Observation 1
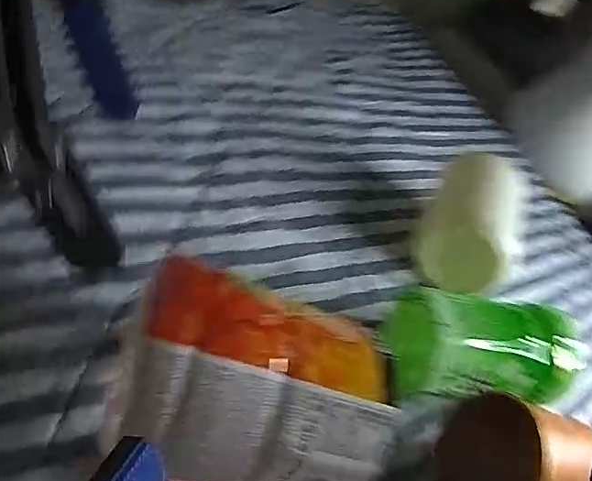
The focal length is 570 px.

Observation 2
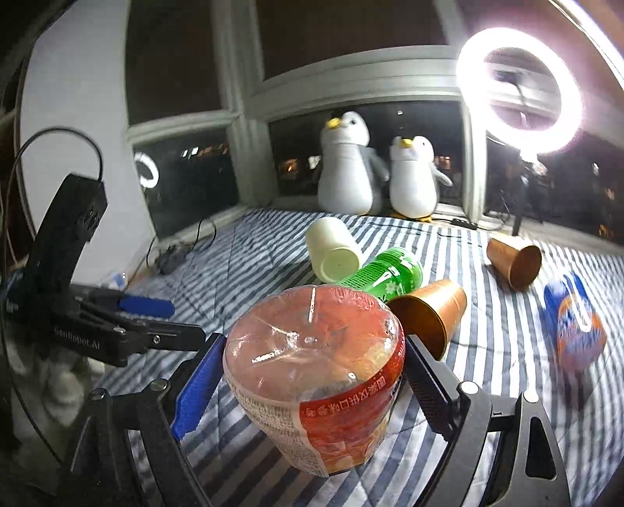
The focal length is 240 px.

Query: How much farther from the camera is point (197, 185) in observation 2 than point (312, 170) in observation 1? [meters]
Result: 0.29m
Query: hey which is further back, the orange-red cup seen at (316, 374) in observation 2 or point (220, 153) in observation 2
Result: Point (220, 153) in observation 2
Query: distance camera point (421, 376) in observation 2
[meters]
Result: About 0.08m
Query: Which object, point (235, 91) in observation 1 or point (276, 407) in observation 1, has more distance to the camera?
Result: Point (235, 91) in observation 1
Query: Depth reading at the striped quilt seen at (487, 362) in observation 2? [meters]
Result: About 0.19m
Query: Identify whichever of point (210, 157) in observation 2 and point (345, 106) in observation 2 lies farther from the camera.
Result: Point (210, 157) in observation 2
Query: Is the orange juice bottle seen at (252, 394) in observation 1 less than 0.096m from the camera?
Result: Nope
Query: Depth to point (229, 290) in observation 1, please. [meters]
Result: About 0.20m
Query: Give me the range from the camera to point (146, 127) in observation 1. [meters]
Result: About 0.38m
